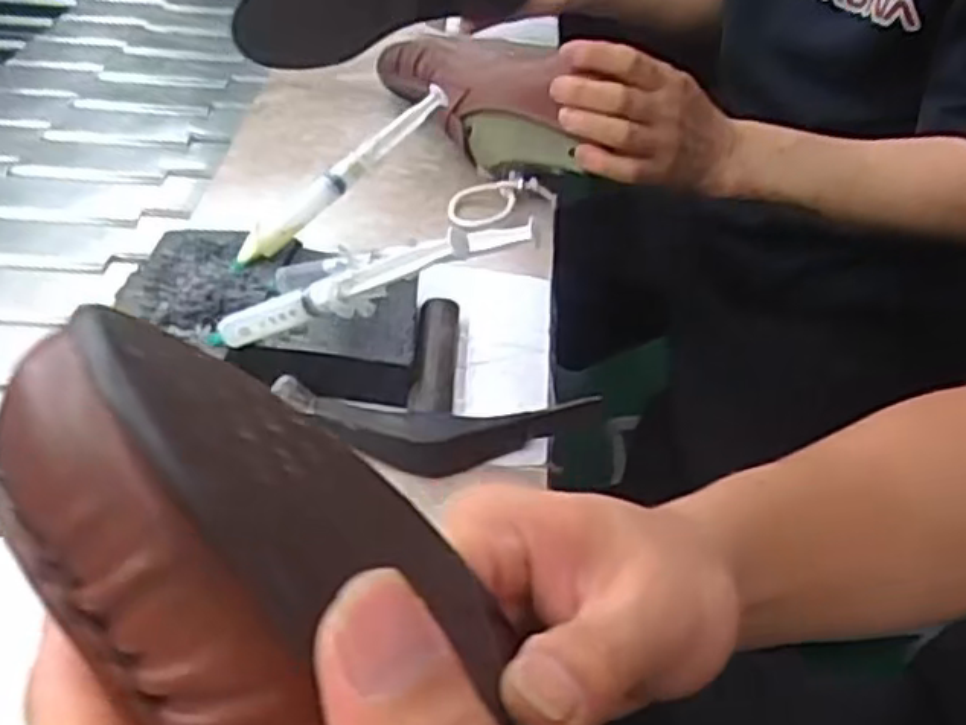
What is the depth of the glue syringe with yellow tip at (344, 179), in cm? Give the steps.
Endpoints: (235, 267), (440, 88)
Physical size ≈ 16.4 cm
Apparent size = √((440 − 235)² + (267 − 88)²) = 272 px
Focal length ≈ 940 px
Distance from the camera = focal length × physical size ÷ apparent size = 940 × 16.4 ÷ 272 = 56.7 cm
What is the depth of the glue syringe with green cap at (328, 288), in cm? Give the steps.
Endpoints: (211, 344), (470, 241)
Physical size ≈ 13.6 cm
Apparent size = √((470 − 211)² + (344 − 241)²) = 279 px
Distance from the camera = focal length × physical size ÷ apparent size = 940 × 13.6 ÷ 279 = 45.8 cm
